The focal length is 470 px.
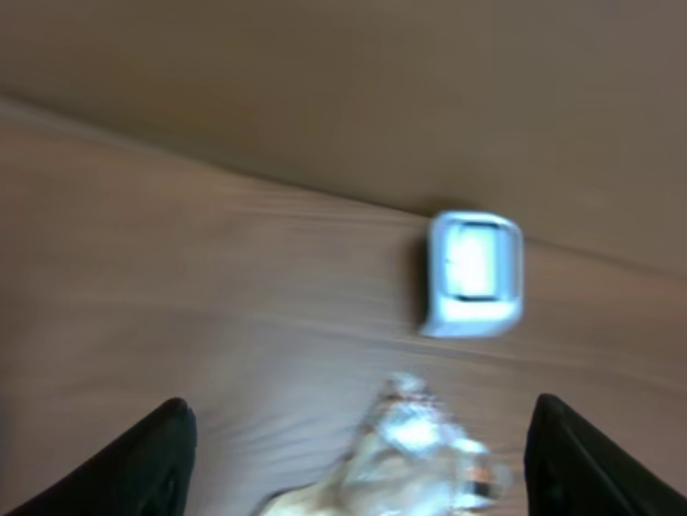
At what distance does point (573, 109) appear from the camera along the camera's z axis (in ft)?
1.310

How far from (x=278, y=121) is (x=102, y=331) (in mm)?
269

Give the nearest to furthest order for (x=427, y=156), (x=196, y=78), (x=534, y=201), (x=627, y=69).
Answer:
(x=627, y=69) < (x=196, y=78) < (x=427, y=156) < (x=534, y=201)

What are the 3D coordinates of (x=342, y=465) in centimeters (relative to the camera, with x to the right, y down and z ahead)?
(-0.1, 20.3, 45.4)

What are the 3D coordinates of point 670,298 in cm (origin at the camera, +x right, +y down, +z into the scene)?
(45.2, 5.6, 63.4)

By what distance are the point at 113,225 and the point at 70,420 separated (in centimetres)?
19.4

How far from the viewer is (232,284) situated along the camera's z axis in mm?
495

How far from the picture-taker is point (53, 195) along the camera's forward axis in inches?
19.07

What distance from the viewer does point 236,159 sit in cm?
54.4

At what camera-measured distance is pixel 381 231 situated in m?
0.562

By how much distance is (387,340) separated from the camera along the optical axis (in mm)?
513

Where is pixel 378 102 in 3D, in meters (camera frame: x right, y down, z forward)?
(0.032, -0.143, 0.428)

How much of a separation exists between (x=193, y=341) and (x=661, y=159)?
0.488 meters

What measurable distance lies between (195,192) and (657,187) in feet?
1.622

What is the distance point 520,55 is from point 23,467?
1.739 feet

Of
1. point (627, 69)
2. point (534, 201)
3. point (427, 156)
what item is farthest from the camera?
point (534, 201)

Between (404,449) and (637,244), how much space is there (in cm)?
39.5

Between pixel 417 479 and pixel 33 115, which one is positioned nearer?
pixel 417 479

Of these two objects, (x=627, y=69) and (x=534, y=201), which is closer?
(x=627, y=69)

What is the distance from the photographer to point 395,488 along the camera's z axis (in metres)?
0.448

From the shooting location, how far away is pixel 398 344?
0.514m

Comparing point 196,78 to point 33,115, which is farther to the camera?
point 33,115

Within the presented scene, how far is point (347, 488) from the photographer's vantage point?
1.467 ft
